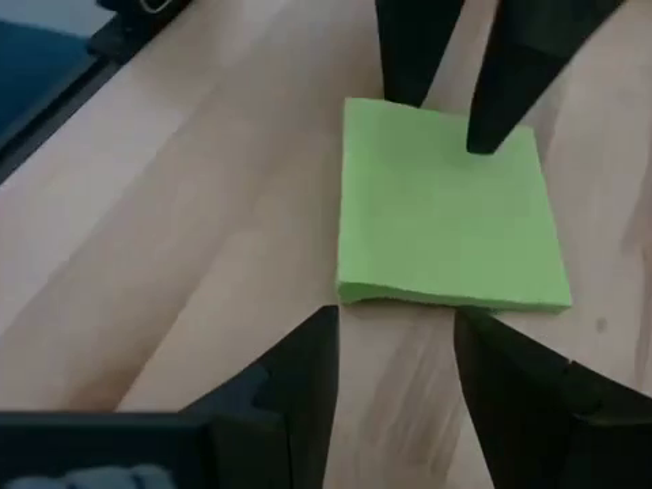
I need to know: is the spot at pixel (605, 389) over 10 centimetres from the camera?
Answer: no
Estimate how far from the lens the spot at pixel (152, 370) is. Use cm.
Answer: 13.6 centimetres
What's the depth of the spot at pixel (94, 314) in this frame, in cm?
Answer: 14.6 centimetres
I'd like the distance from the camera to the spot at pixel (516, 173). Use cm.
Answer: 15.7 centimetres
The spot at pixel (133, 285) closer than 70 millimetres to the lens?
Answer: no
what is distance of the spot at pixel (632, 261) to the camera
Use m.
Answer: 0.147 metres
